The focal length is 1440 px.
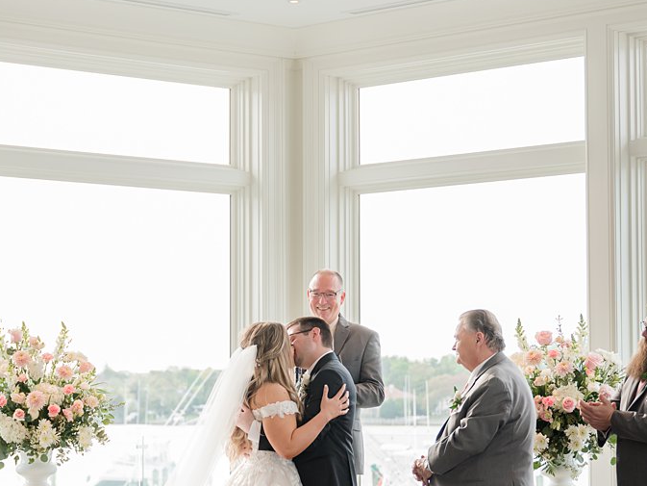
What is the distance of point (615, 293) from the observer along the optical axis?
8.36 meters

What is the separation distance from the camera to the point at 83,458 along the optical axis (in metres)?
8.99

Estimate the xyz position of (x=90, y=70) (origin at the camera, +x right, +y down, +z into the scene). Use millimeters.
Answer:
(-1485, -1098, 9175)

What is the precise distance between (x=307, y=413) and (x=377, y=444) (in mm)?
2749

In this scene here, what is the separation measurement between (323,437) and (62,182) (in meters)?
3.22

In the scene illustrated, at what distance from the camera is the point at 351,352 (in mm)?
8028

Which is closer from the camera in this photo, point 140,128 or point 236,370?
point 236,370

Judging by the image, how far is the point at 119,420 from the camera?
9139 millimetres

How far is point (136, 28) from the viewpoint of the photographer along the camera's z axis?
29.9 ft

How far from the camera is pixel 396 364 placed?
939 centimetres

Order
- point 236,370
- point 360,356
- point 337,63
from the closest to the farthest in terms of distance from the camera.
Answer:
point 236,370 < point 360,356 < point 337,63

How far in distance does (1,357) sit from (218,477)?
2.47m

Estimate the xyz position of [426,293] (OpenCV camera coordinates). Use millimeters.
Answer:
(665, 325, 9350)

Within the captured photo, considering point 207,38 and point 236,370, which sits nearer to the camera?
point 236,370

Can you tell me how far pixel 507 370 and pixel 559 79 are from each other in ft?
9.66

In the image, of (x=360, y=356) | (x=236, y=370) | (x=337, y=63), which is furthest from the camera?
(x=337, y=63)

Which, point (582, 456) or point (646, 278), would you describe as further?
point (646, 278)

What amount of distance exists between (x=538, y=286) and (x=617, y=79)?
1.34 m

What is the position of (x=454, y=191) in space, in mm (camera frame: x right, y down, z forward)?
(839, -333, 9303)

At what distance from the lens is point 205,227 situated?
9610mm

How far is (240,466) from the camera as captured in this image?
658 cm

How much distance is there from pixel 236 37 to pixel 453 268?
2071 millimetres

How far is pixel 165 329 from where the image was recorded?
30.8ft
